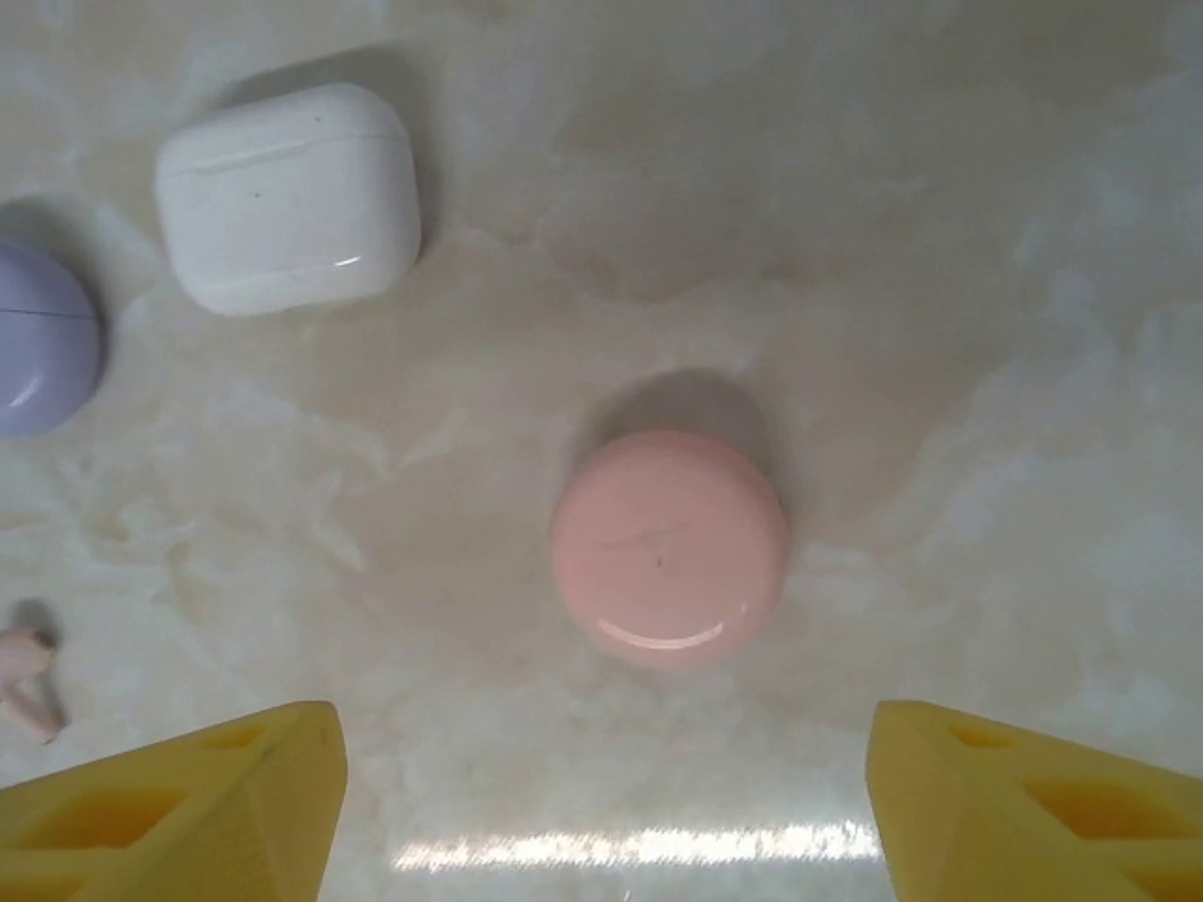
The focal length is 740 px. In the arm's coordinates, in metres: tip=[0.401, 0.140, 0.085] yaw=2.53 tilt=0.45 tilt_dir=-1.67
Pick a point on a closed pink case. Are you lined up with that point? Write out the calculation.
Closed pink case: at (670, 547)
Where the gripper would land: (667, 619)
Gap right in the picture ≈ 0.000 m
Gap up in the picture ≈ 0.015 m
Picture right, in the arm's axes = (cos(yaw), sin(yaw)) = (cos(2.53), sin(2.53)) = (-0.819, 0.574)
Picture up, in the arm's axes = (-sin(yaw), cos(yaw)) = (-0.574, -0.819)
Move = gap right * picture right + gap up * picture up = 0.000 * (-0.819, 0.574) + 0.015 * (-0.574, -0.819) = (-0.009, -0.012) m
New position = tip + move = (0.401, 0.140) + (-0.009, -0.012) = (0.392, 0.128) m
Distance to move = sqrt((-0.009)^2 + (-0.012)^2) = 0.015 m
Lined up (within 0.02 m)? 0.015 < 0.02, so yes
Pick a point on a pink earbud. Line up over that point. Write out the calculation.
Pink earbud: at (17, 660)
Where the gripper would land: (667, 619)
Gap right in the picture ≈ -0.176 m
Gap up in the picture ≈ -0.024 m
Picture right, in the arm's axes = (cos(yaw), sin(yaw)) = (cos(2.53), sin(2.53)) = (-0.819, 0.574)
Picture up, in the arm's axes = (-sin(yaw), cos(yaw)) = (-0.574, -0.819)
Move = gap right * picture right + gap up * picture up = -0.176 * (-0.819, 0.574) + (-0.024) * (-0.574, -0.819) = (0.158, -0.081) m
New position = tip + move = (0.401, 0.140) + (0.158, -0.081) = (0.559, 0.059) m
Distance to move = sqrt(0.158^2 + (-0.081)^2) = 0.178 m
Lined up before moving (within 0.02 m)? 0.178 >= 0.02, so no
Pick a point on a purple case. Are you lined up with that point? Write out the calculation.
Purple case: at (42, 342)
Where the gripper would land: (667, 619)
Gap right in the picture ≈ -0.148 m
Gap up in the picture ≈ 0.059 m
Picture right, in the arm's axes = (cos(yaw), sin(yaw)) = (cos(2.53), sin(2.53)) = (-0.819, 0.574)
Picture up, in the arm's axes = (-sin(yaw), cos(yaw)) = (-0.574, -0.819)
Move = gap right * picture right + gap up * picture up = -0.148 * (-0.819, 0.574) + 0.059 * (-0.574, -0.819) = (0.087, -0.133) m
New position = tip + move = (0.401, 0.140) + (0.087, -0.133) = (0.488, 0.007) m
Distance to move = sqrt(0.087^2 + (-0.133)^2) = 0.159 m
Lined up (within 0.02 m)? 0.159 >= 0.02, so no
